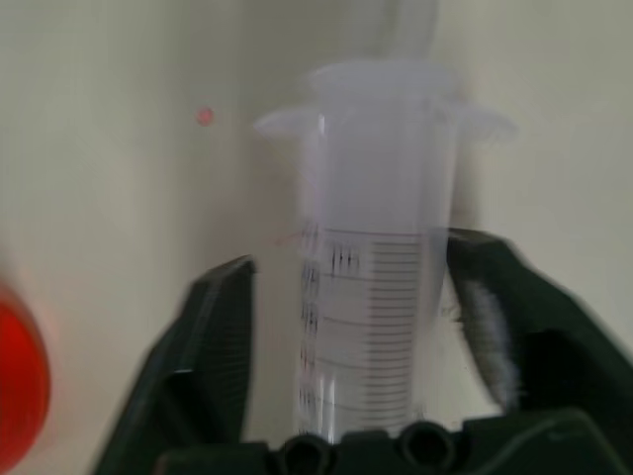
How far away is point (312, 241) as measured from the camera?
0.275ft

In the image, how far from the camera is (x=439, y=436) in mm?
56

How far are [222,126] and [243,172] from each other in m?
0.016

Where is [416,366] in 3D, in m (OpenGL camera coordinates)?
(0.022, -0.027, -0.082)

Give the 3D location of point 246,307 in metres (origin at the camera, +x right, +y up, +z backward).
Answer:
(-0.015, -0.016, -0.089)

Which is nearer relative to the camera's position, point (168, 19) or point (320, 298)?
point (320, 298)

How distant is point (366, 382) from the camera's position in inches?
3.26

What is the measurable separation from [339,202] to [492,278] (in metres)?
0.035

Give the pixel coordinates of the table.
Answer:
[120,177]

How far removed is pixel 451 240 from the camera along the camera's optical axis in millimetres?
88

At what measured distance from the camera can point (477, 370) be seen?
8.8cm

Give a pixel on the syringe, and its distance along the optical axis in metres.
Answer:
[372, 287], 0.078 metres

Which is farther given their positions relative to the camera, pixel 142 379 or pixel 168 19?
pixel 168 19

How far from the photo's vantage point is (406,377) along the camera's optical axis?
0.083 meters

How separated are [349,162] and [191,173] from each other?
0.059 metres

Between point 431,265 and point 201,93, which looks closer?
point 431,265

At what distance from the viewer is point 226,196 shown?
11.9cm

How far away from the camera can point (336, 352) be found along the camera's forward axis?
0.272 feet

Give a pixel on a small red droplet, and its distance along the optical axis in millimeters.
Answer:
[205,116], 119 millimeters

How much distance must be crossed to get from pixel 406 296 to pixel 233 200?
0.207 feet
